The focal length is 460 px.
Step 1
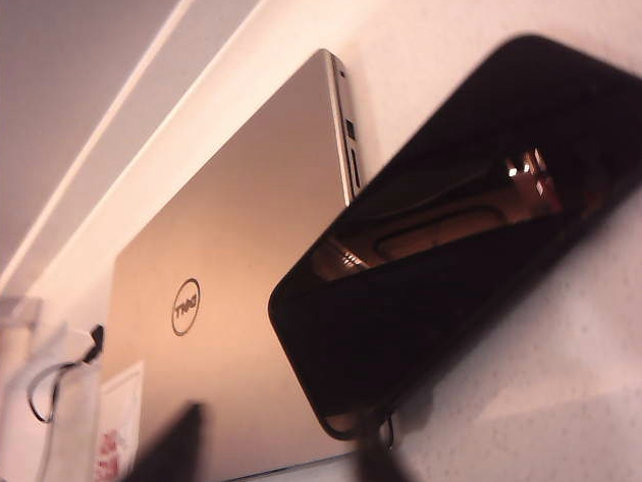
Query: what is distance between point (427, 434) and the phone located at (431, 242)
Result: Approximately 3.0 in.
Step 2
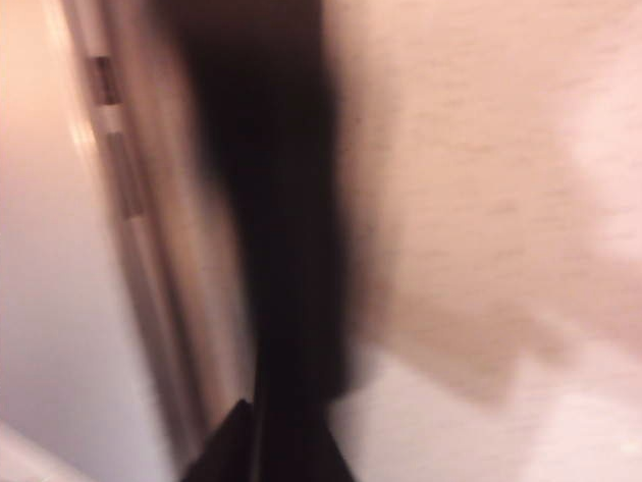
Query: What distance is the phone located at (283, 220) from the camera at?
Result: Approximately 4.5 in.
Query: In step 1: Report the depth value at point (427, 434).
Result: Approximately 7.2 in.
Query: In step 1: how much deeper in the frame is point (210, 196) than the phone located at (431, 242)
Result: Approximately 6.5 in.
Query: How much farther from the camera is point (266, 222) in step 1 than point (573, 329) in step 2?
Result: 7.6 in.
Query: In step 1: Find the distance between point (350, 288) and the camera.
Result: Approximately 7.8 in.
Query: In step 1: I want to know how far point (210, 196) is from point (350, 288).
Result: Approximately 7.2 in.
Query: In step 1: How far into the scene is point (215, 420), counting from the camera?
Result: Approximately 10.2 in.
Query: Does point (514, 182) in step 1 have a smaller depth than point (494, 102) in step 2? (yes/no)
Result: No.
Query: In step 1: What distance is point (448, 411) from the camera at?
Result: Approximately 7.0 in.
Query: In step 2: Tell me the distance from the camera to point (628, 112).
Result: Approximately 2.7 in.
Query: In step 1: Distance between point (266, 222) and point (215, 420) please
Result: Approximately 4.5 in.
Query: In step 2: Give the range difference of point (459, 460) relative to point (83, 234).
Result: Approximately -1.7 in.
